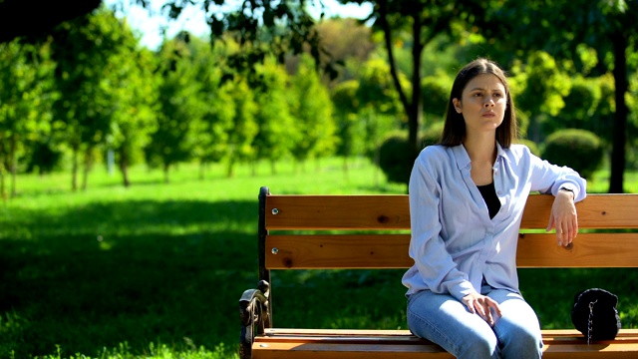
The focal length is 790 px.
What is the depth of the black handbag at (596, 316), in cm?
308.2
